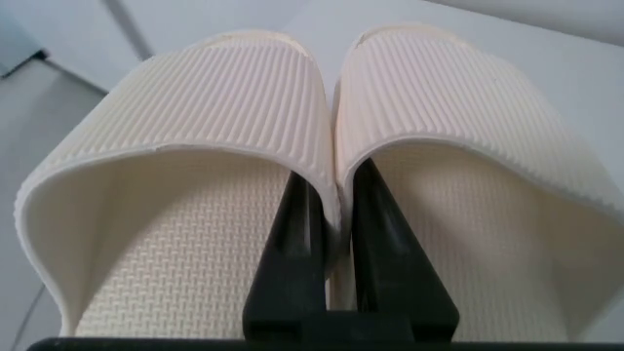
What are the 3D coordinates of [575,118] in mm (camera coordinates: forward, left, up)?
(267, -222, 47)

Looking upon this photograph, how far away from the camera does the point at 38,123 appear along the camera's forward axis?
1501 millimetres

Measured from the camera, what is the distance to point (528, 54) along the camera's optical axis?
1.011 feet

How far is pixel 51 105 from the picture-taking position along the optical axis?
1.526 m

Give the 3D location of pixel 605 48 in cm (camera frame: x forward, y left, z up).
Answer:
(30.4, -28.0, 11.9)

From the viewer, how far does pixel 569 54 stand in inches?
11.95

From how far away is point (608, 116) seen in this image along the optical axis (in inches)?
10.47

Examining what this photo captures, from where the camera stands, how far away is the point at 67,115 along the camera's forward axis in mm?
1491

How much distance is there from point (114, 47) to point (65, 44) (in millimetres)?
460

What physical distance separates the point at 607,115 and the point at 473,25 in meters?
0.149

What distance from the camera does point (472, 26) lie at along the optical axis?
0.335 m

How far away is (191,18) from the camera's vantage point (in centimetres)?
64.5

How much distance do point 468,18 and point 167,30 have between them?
2.164ft

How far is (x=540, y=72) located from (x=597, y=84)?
45mm

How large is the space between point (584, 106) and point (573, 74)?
0.126 ft

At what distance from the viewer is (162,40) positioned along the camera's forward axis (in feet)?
2.593

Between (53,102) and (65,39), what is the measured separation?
482 millimetres

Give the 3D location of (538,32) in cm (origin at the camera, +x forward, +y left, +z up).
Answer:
(32.1, -23.0, 14.2)
